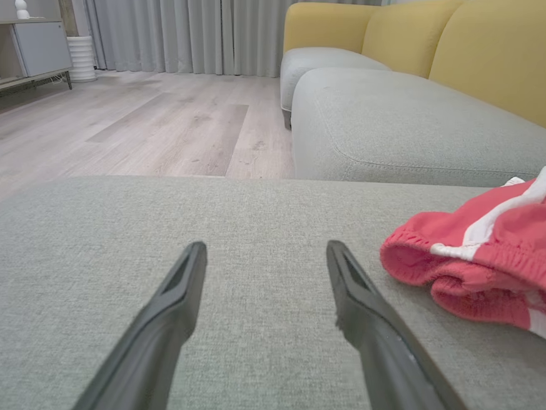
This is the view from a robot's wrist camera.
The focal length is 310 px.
greater camera distance (the spot at [38, 69], the spot at [145, 84]): spot at [145, 84]
greater camera distance (the spot at [284, 146], the spot at [241, 394]): spot at [284, 146]
greater camera distance (the spot at [112, 245], the spot at [99, 71]): spot at [99, 71]
line length the spot at [112, 245] to the spot at [241, 394] (m): 0.15
the spot at [391, 56] observed depth (m): 1.82
